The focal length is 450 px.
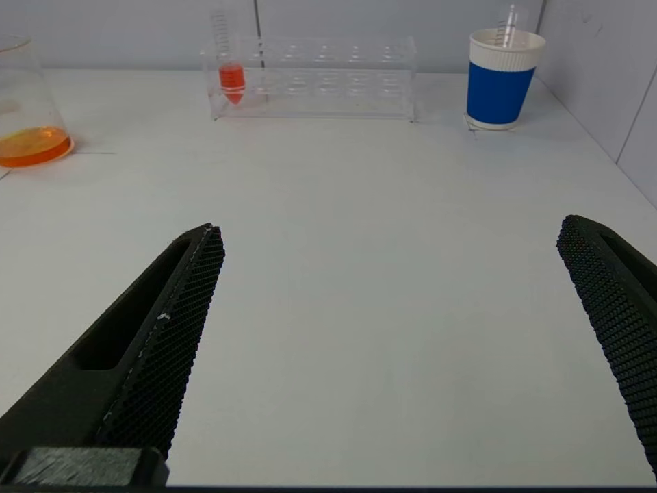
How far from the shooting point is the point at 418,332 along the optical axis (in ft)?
0.892

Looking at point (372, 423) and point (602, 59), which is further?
point (602, 59)

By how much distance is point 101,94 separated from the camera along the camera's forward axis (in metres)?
0.606

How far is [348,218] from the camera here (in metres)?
0.368

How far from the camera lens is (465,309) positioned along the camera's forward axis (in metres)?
0.286

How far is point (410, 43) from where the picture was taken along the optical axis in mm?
553

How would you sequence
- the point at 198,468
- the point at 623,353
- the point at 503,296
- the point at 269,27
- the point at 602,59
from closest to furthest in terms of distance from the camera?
the point at 623,353
the point at 198,468
the point at 503,296
the point at 602,59
the point at 269,27

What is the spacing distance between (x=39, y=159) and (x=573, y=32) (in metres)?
0.606

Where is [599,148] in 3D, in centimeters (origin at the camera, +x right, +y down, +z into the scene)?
(28.9, -10.5, 45.7)

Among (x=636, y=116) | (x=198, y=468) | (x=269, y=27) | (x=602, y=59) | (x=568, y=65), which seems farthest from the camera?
(x=269, y=27)

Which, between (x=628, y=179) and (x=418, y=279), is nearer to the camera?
(x=418, y=279)

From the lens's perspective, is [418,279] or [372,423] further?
[418,279]

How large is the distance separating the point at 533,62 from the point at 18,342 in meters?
0.497

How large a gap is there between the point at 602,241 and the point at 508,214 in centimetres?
27.6

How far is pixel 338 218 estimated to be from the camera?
1.210 feet

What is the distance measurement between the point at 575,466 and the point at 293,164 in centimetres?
33.8

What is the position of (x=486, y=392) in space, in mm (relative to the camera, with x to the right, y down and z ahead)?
(87, 80, 237)

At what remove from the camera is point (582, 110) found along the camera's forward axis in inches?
19.61

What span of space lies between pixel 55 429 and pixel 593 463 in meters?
0.230

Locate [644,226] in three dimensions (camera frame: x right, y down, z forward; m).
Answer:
(0.260, -0.017, 0.349)

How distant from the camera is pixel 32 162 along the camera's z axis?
1.480 feet

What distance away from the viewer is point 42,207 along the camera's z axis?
39.5cm

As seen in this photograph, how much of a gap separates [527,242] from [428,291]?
10.0cm
